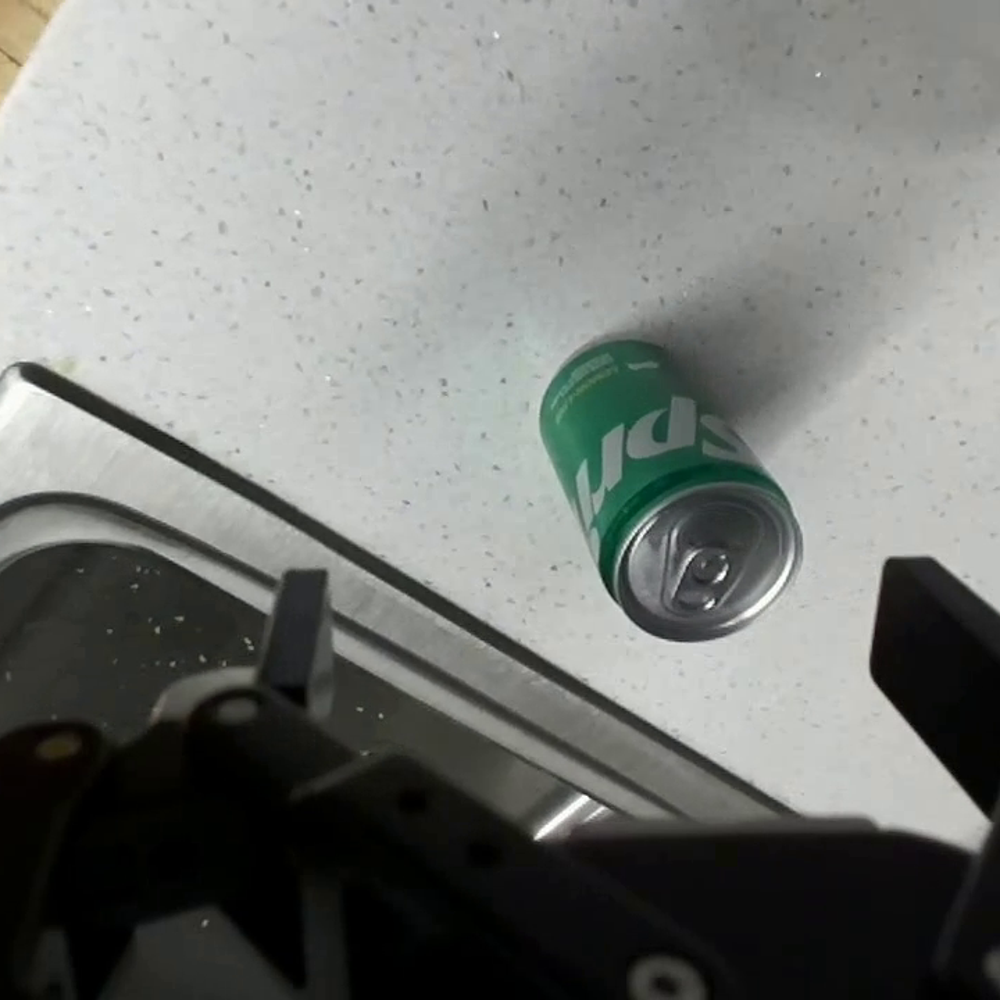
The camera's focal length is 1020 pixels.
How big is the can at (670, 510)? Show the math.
Real size ~ 10.7 cm
Endpoints: (559, 368), (754, 617)
Size in pixels = sqrt((754 - 559)**2 + (617 - 368)**2) = 316 px
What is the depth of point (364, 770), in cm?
9.8
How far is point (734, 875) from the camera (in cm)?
9.2
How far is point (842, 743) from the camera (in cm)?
48.6
